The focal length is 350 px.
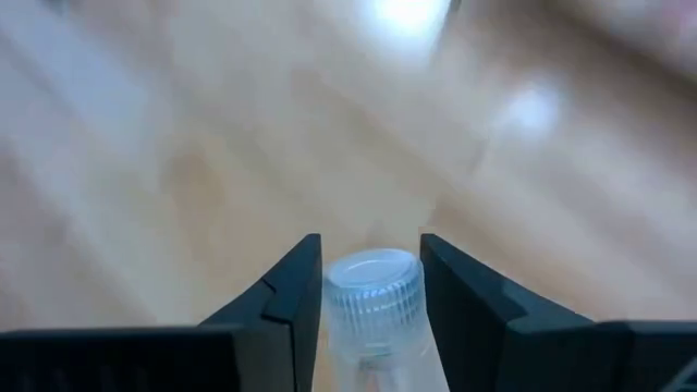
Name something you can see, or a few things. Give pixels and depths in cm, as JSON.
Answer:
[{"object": "pale ribbed cap", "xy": [373, 282], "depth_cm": 9.5}]

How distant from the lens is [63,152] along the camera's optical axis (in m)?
0.228

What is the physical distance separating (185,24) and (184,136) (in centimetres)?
10.0

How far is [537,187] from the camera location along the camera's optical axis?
22.9cm

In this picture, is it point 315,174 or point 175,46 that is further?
point 175,46

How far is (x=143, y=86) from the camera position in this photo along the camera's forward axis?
0.249 metres

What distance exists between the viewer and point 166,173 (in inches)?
8.84

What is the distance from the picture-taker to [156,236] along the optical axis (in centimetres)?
21.0

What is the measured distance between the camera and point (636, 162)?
0.239 metres

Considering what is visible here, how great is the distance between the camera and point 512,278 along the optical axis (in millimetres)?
208

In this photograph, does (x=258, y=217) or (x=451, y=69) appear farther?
(x=451, y=69)

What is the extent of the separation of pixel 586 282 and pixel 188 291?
23.1 centimetres

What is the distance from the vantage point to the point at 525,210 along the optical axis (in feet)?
0.733

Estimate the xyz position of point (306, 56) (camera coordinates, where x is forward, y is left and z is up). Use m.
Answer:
(0.263, 0.030, 0.104)

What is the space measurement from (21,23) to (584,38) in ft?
1.423

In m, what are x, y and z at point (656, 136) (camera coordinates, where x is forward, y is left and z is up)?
(0.247, -0.217, 0.042)

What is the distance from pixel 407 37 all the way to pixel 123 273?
251 millimetres

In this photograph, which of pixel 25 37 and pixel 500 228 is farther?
pixel 25 37
